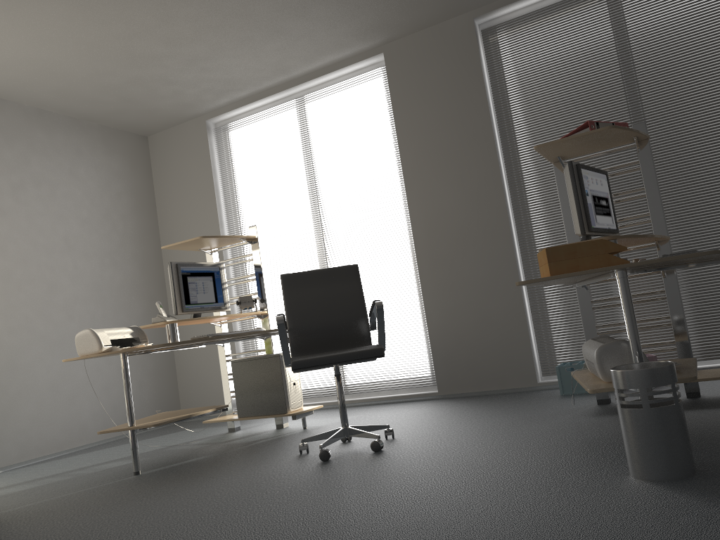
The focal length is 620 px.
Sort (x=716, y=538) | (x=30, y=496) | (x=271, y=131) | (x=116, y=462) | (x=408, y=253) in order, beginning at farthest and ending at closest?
1. (x=271, y=131)
2. (x=408, y=253)
3. (x=116, y=462)
4. (x=30, y=496)
5. (x=716, y=538)

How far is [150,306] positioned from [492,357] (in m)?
3.42

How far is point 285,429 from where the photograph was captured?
4.58 m

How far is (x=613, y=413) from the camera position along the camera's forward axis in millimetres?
3322

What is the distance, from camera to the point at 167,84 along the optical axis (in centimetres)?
541

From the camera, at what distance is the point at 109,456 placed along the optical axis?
4582 millimetres

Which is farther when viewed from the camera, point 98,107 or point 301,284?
point 98,107

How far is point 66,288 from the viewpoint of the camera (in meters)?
5.42

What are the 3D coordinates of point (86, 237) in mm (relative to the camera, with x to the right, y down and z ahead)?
(-2496, -299, 5697)

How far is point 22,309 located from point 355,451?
10.6ft

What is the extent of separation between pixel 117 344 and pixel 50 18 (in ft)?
7.29

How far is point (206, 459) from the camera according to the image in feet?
12.5

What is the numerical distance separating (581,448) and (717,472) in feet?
2.17

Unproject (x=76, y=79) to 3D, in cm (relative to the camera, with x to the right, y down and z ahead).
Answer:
(-230, -155, 508)

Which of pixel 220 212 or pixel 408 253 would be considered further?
pixel 220 212

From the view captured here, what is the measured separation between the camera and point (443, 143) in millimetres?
5022

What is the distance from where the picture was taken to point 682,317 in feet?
11.3

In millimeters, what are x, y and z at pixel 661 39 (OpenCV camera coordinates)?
(2099, -1609, 4344)

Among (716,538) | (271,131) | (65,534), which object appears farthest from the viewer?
(271,131)

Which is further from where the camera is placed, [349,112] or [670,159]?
[349,112]

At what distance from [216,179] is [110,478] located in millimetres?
3314

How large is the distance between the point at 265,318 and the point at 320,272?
3.68ft

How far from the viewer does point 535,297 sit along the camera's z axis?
4.73m
